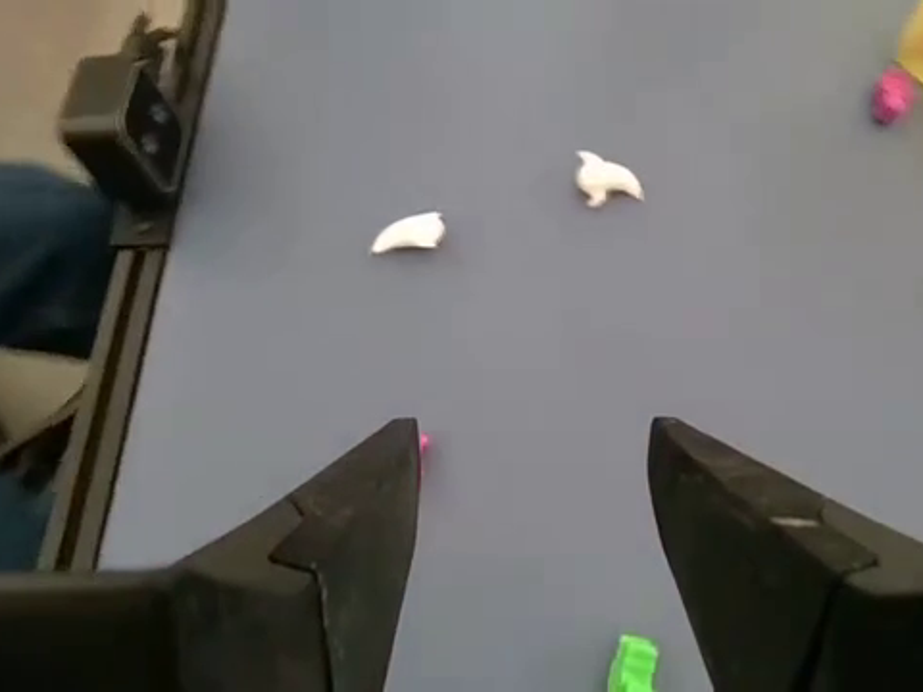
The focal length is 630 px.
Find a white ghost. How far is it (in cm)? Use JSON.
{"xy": [604, 179], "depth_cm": 29.5}
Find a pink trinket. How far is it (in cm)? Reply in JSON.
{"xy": [895, 87], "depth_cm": 32.5}
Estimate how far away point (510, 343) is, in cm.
27.0
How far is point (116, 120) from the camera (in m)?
0.241
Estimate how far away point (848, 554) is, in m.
0.061
